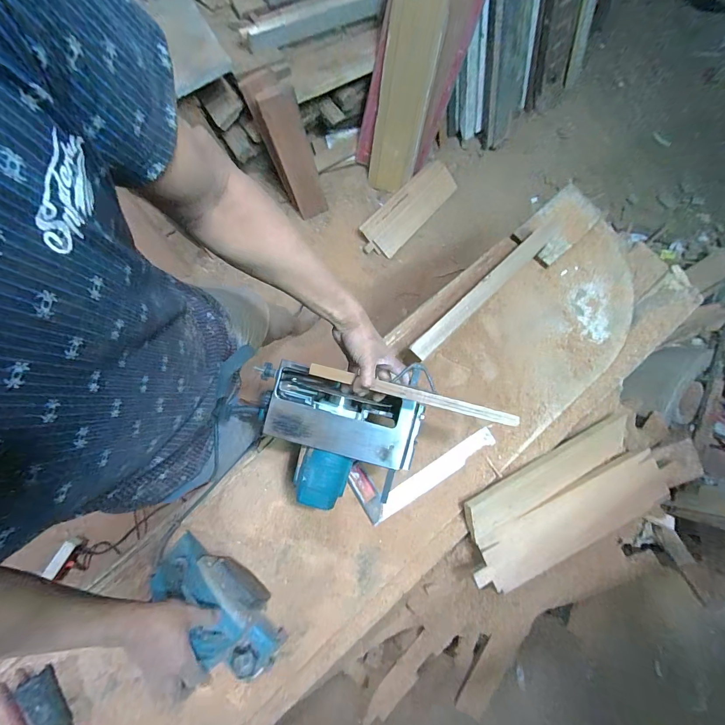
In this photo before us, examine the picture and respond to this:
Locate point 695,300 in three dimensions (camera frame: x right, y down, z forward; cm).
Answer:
(77.7, -14.5, 80.9)

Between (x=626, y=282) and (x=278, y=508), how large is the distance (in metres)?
0.932

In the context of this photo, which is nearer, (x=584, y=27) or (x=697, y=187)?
(x=584, y=27)

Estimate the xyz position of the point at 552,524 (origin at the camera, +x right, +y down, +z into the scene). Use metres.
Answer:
(0.408, 0.348, 0.743)

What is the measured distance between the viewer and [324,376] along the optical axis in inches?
20.66

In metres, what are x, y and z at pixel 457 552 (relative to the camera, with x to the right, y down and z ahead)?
(0.215, 0.432, 0.789)

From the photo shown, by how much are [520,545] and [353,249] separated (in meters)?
1.257

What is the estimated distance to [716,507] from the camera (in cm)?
130.7

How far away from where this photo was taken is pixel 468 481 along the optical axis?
28.41 inches

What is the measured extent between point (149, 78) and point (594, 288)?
895mm

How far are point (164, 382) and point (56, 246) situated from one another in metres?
0.166

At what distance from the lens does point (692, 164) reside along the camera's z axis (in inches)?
60.32

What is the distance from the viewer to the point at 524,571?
0.728 meters

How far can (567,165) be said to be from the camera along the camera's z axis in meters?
1.631

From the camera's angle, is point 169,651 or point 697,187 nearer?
point 169,651

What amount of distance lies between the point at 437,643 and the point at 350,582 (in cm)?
36.2

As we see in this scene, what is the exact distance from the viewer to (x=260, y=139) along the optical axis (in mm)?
1346

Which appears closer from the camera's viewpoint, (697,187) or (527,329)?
(527,329)

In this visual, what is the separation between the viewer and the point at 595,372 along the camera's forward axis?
76.6 cm

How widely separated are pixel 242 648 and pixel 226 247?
648 millimetres

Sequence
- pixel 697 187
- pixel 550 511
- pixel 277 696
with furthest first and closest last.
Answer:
1. pixel 697 187
2. pixel 550 511
3. pixel 277 696

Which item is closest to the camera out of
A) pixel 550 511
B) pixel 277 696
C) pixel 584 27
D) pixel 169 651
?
pixel 169 651

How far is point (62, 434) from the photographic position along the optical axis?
0.225 metres
